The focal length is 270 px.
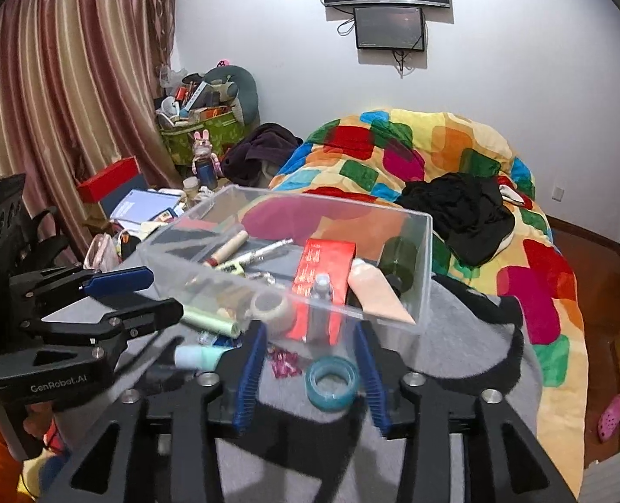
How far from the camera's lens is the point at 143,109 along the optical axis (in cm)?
141.8

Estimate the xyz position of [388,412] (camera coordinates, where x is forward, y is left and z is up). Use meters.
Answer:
(0.062, -0.022, -0.044)

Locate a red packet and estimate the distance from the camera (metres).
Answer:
(323, 263), 0.277 metres

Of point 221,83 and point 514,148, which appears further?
point 221,83

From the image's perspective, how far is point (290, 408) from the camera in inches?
6.70

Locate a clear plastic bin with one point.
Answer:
(423, 252)

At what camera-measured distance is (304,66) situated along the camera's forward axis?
4.743 feet

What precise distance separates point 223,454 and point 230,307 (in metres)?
0.117

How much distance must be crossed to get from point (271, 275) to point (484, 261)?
444mm

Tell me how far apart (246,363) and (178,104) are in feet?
7.044

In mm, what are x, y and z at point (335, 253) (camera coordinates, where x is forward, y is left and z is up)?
(285, -27, -2)

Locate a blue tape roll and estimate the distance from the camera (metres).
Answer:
(333, 385), 0.187 metres

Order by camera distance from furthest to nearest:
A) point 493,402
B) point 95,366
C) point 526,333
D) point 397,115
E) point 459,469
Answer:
point 397,115 > point 526,333 > point 459,469 > point 95,366 > point 493,402

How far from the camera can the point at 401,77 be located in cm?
128.2

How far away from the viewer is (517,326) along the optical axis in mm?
194

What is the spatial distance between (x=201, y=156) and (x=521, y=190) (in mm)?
1292

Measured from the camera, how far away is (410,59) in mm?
1185

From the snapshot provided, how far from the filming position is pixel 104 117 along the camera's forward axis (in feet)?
3.878

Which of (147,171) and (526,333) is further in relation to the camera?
(147,171)

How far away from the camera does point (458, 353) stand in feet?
0.648

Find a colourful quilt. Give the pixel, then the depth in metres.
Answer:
[443,158], 0.719 metres
